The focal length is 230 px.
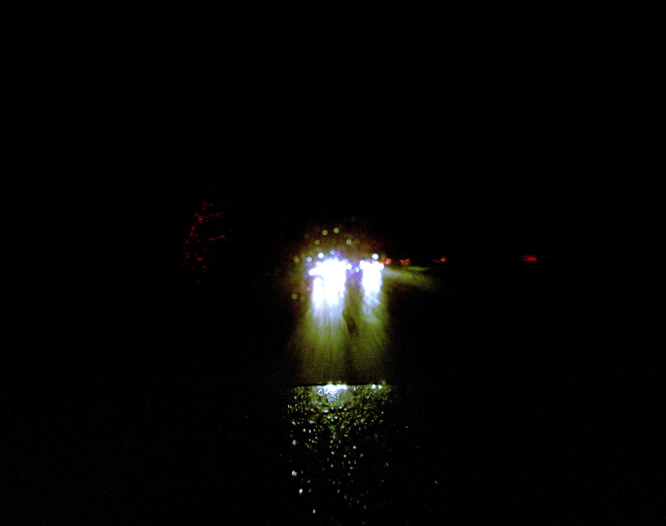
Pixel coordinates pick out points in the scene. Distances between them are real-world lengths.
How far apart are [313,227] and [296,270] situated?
13.0 m

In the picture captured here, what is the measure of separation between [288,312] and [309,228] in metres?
46.3

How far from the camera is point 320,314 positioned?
25.2ft

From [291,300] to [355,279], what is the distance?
11.5 meters

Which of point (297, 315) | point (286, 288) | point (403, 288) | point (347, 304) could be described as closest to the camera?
point (297, 315)

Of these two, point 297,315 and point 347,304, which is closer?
point 297,315

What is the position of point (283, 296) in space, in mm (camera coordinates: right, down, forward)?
(-2660, 1589, 12147)

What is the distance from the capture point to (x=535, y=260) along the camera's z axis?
23.7 meters

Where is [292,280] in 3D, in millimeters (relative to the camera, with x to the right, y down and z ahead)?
(-4110, 1458, 22742)

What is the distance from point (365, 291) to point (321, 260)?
16576mm

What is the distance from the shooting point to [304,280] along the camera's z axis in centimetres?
2256

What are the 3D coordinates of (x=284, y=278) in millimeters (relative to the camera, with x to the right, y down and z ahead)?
(-5851, 1441, 27356)

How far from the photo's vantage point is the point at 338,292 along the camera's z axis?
12690mm

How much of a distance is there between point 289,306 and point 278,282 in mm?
11416

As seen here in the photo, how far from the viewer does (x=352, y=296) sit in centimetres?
1142

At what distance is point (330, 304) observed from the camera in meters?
9.17

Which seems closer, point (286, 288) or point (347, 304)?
point (347, 304)

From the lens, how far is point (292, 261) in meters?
47.1

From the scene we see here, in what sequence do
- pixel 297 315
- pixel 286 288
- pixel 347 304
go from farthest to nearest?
pixel 286 288, pixel 347 304, pixel 297 315

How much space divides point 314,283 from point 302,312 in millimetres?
10971

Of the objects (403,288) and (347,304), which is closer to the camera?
(347,304)

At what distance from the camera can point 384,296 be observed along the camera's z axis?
36.4 feet

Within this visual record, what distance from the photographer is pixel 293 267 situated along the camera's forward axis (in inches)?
1888
